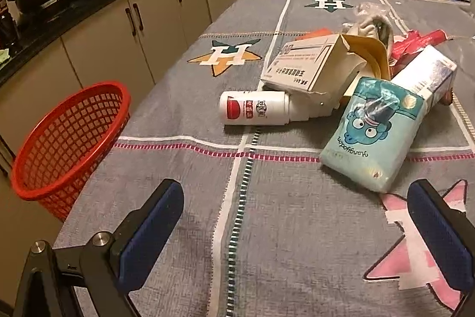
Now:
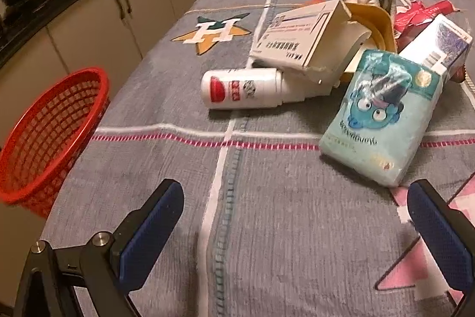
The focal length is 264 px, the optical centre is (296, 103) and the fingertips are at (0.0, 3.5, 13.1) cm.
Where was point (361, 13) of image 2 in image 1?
[360, 43]
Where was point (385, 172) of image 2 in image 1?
[375, 180]
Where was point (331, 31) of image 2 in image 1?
[332, 61]
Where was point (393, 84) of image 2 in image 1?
[383, 106]
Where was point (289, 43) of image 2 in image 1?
[296, 70]
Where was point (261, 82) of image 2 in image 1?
[271, 103]
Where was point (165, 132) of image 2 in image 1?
[185, 143]
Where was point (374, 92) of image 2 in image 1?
[367, 113]
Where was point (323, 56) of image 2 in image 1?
[325, 82]
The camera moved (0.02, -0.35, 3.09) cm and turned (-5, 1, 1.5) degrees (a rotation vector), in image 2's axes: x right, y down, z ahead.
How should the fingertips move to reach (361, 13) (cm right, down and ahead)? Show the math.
In image 1: (360, 43)
Lens distortion: small
With the camera's turn undone = (360, 43) rotated by (5, -1, -1.5) degrees = (355, 17)
Disparity in x = 355 - 361 = -6 px, too small to triangulate
Estimated depth ≈ 21.9 cm
Right of the camera ≈ 5.8 cm
Down from the camera ≈ -8.0 cm
Offset = (right, down, depth) - fingertips = (5.8, -8.0, 21.9) - (0.0, 3.5, 13.1) = (5.8, -11.5, 8.8) cm
Is that point where the fingertips would close? no
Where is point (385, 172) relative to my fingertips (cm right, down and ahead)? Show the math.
In image 1: (375, 180)
Lens distortion: small
With the camera's turn undone = (375, 180) rotated by (5, -1, -1.5) degrees = (370, 153)
Disparity in y = 153 - 172 = -19 px
Pixels from centre = 153 - 103 = 50 px
Depth = (focal length × move down - pixels from centre × move ahead) / disparity = (264 × (-0.35) - 50 × 3.09) / (-19) = (-92.4 - 154.5) / (-19) = -246.9 / (-19) = 13.0 cm
Right of the camera ≈ 4.7 cm
Down from the camera ≈ 3.6 cm
Offset = (right, down, depth) - fingertips = (4.7, 3.6, 13.0) - (0.0, 3.5, 13.1) = (4.7, 0.1, -0.1) cm
Is that point where the fingertips would close? maybe
